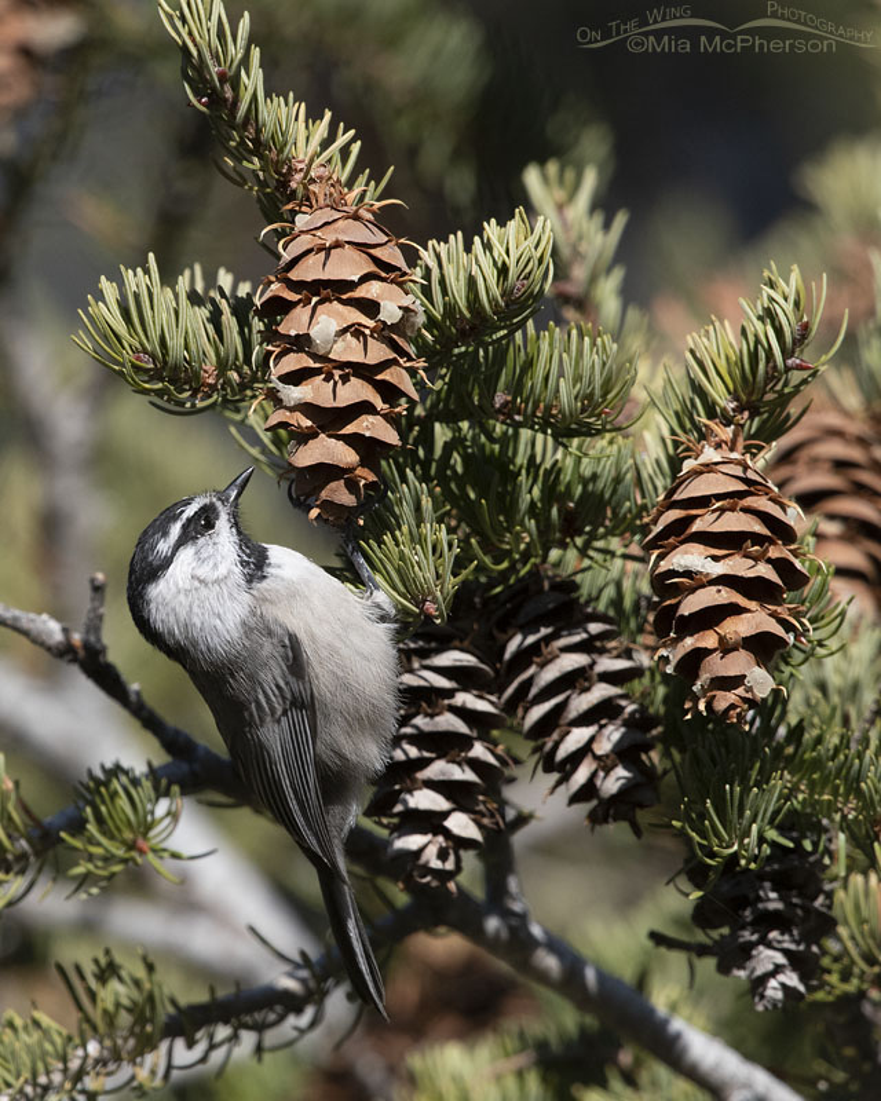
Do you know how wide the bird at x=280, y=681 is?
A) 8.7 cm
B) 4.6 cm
B
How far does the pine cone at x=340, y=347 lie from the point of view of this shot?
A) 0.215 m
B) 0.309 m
B
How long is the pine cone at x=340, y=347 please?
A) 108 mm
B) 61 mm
B
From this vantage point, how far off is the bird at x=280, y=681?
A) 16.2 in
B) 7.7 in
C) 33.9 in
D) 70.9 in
A
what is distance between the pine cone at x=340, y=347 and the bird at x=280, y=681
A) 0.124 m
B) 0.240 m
A
